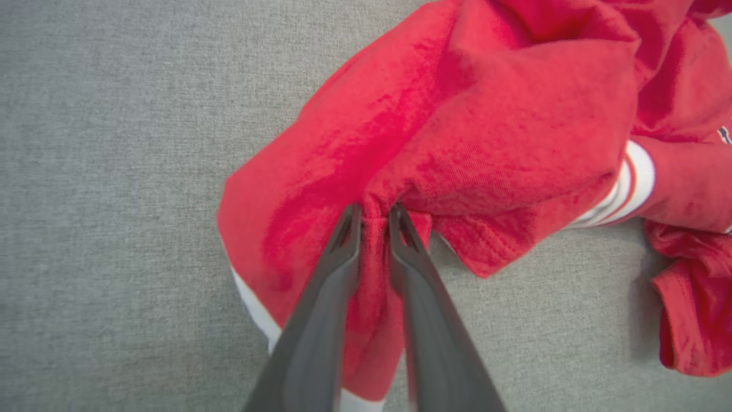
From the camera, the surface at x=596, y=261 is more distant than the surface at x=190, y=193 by 4 centimeters.
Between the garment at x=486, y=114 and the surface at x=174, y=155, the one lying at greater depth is the surface at x=174, y=155.
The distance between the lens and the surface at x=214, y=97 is 13 centimeters.
